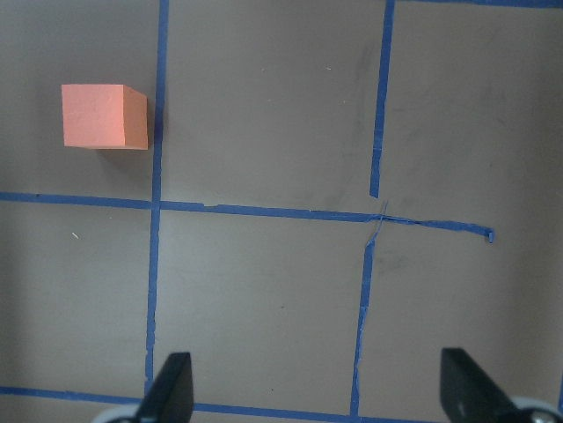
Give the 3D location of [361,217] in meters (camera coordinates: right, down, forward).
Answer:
(0.086, 0.005, 0.449)

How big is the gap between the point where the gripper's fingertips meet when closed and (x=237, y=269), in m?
0.306

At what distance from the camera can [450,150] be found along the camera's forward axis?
17.21 inches

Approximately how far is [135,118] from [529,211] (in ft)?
1.406

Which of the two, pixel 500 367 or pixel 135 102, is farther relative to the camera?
pixel 500 367

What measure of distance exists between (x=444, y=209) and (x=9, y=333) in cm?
52.0

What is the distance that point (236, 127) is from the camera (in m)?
0.443

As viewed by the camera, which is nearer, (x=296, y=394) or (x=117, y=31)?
(x=117, y=31)

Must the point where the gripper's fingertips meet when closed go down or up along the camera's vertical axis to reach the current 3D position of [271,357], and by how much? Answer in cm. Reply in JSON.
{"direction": "down", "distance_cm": 10.8}

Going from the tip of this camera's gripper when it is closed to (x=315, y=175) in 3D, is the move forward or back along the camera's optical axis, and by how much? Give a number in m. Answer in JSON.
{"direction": "forward", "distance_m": 0.285}

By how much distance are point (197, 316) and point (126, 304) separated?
0.083m

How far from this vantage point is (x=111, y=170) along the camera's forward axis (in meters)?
0.455

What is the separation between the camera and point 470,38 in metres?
0.424

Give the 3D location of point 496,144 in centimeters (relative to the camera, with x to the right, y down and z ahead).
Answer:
(22.8, -7.2, 43.5)

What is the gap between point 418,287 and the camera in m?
0.454

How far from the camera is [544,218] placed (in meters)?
0.441

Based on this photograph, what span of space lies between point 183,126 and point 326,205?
179mm

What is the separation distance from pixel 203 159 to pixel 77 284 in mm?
205

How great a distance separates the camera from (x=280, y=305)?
1.517 feet

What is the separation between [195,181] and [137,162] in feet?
0.223

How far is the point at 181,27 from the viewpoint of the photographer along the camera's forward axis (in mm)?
435

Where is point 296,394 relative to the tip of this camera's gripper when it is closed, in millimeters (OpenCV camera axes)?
(3, 152, 312)

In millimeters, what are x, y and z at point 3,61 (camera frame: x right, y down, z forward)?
(-308, -167, 447)

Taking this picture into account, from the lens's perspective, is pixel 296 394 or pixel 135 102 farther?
pixel 296 394

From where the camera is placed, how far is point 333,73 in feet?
1.423
